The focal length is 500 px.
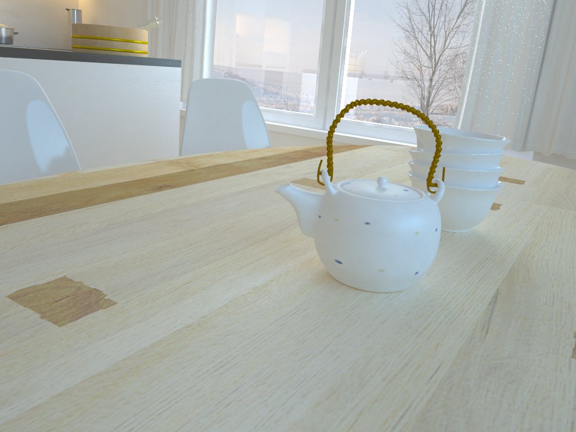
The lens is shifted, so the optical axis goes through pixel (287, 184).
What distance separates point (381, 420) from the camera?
354 millimetres

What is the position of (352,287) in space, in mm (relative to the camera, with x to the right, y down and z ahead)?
(74, 117, 566)

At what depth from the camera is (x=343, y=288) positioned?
56 cm

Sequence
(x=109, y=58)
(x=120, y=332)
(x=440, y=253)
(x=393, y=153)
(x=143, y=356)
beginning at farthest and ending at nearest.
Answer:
(x=109, y=58) > (x=393, y=153) > (x=440, y=253) > (x=120, y=332) > (x=143, y=356)

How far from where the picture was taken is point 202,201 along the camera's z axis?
2.82 ft

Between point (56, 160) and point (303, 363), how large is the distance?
1178mm

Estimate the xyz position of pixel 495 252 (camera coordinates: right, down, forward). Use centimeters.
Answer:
(30, 10, 73)

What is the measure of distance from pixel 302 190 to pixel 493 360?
260mm

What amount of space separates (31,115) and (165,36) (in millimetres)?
2899

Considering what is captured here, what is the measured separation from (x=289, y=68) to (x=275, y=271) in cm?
319

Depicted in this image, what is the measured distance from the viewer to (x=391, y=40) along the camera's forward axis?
3193 millimetres

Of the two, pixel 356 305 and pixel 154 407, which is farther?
pixel 356 305

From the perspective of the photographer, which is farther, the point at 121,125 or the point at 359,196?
the point at 121,125

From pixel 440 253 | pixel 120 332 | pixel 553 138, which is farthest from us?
pixel 553 138

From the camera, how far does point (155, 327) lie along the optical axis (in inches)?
17.7

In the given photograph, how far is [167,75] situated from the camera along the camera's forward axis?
2646mm

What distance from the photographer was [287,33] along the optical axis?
142 inches

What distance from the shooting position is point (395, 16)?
3.16m

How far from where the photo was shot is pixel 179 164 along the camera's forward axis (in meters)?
1.14

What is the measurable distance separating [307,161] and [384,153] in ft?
1.11

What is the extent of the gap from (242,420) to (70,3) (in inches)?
200

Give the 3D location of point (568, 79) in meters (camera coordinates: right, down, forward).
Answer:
(1.42, -0.53, 2.52)

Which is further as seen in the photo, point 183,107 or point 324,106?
point 183,107
